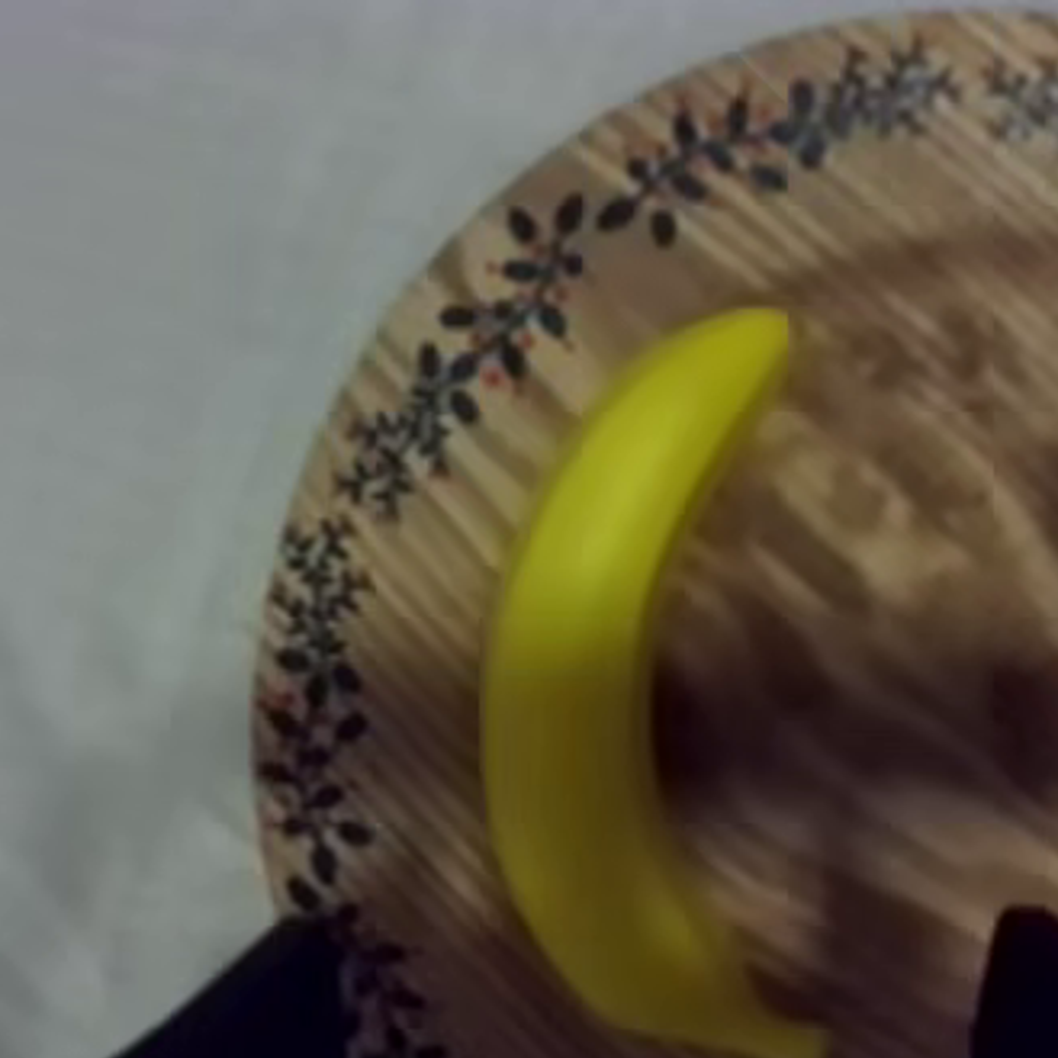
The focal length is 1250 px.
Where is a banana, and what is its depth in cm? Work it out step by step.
Pixel: (599, 693)
Edge pixels: (626, 374), (662, 1038)
Apparent span = sqrt((662 - 626)**2 + (1038 - 374)**2) = 665 px
Actual span ~ 15.0 cm
Depth = focal length * actual span / apparent span = 1250 * 15.0 / 665 = 28.2 cm
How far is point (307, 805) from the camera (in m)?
0.30
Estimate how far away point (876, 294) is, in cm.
26.6
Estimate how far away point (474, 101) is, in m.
0.29
